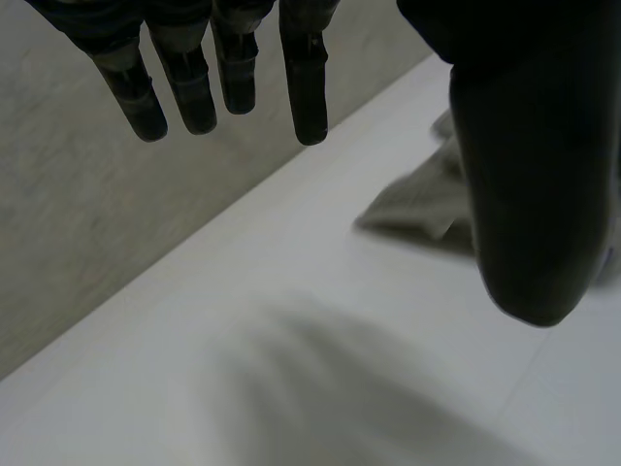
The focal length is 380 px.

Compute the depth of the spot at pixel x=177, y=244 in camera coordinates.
24 inches or so.
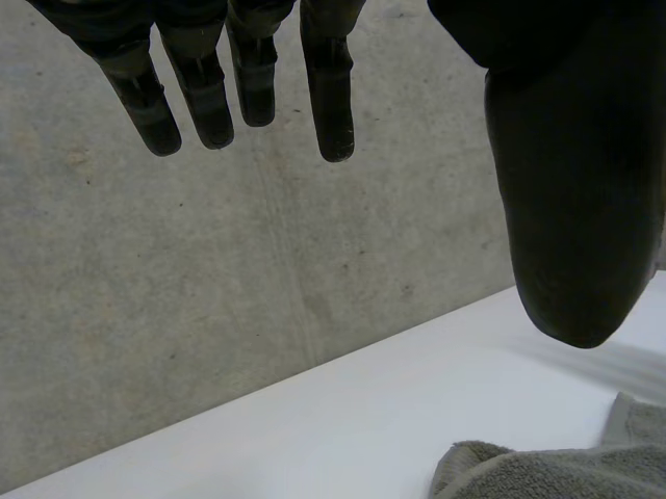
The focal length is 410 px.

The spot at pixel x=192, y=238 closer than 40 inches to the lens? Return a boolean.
true
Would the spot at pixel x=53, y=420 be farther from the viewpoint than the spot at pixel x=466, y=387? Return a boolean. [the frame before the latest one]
true
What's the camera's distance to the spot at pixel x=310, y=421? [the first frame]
Somewhere near 11 inches.
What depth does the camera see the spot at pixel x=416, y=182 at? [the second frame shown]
30 inches or so.
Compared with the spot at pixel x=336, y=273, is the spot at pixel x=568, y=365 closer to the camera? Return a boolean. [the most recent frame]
true
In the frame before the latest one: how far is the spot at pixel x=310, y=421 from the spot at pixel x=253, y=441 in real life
Just about 2 inches.
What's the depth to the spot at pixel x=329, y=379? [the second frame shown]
The spot at pixel x=329, y=379 sits about 26 inches away.
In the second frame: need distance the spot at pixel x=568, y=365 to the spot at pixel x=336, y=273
~15 inches
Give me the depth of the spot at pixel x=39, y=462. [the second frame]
That's 22 inches.
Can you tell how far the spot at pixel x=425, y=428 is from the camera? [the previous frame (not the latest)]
It's roughly 10 inches from the lens.
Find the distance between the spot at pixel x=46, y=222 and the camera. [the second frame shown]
It's 21 inches away.
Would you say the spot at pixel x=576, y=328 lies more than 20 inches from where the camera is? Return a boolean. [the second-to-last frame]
false
